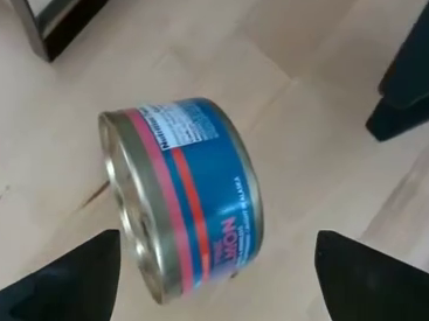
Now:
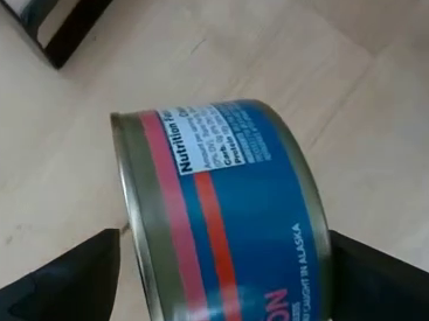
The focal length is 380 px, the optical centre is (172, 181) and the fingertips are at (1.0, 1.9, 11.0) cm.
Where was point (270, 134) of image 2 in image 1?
[216, 121]
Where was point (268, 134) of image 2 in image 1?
[215, 121]
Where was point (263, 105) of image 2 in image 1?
[210, 102]
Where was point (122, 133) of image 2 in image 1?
[117, 126]
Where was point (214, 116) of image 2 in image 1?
[178, 110]
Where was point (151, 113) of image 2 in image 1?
[133, 111]
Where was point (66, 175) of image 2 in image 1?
[50, 148]
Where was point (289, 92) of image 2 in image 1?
[228, 97]
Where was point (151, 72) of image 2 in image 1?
[125, 73]
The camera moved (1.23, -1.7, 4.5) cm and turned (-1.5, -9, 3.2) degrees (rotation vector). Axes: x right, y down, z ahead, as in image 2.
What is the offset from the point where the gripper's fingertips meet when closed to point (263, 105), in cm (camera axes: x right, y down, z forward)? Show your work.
Match in image 1: (210, 102)
Lens distortion: small
With the camera's turn undone = (210, 102) rotated by (1.5, 9, -3.2) degrees = (267, 85)
Parallax in y = 85 - 105 = -20 px
Pixels from centre = 85 - 181 = -96 px
Depth = (focal length × move down - pixels from centre × move ahead) / parallax = (380 × (-1.7) - (-96) × 4.5) / (-20) = (-646 - (-432)) / (-20) = -214 / (-20) = 10.7 cm
Right of the camera = (x - centre x) × depth / focal length = (263 - 172) × 10.7 / 380 = 2.6 cm
Down from the camera = (y - centre y) × depth / focal length = (105 - 181) × 10.7 / 380 = -2.1 cm
From the fingertips = (right, down, depth) - fingertips = (2.6, -2.1, 10.7) - (1.0, 1.9, 11.0) = (1.6, -4.0, -0.3) cm
Between the fingers? no
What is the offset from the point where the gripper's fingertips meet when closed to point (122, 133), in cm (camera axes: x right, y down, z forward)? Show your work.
Match in image 1: (117, 126)
Lens distortion: small
With the camera's turn undone = (117, 126) rotated by (1.5, 9, -3.2) degrees = (174, 118)
Parallax in x = 174 - 122 = 52 px
Pixels from centre = 174 - 172 = 2 px
Depth = (focal length × move right - pixels from centre × move ahead) / parallax = (380 × 1.23 - 2 × 4.5) / 52 = (467.4 - 9) / 52 = 458.4 / 52 = 8.8 cm
Right of the camera = (x - centre x) × depth / focal length = (122 - 172) × 8.8 / 380 = -1.2 cm
Down from the camera = (y - centre y) × depth / focal length = (133 - 181) × 8.8 / 380 = -1.1 cm
From the fingertips = (right, down, depth) - fingertips = (-1.2, -1.1, 8.8) - (1.0, 1.9, 11.0) = (-2.2, -3.0, -2.2) cm
Between the fingers? no
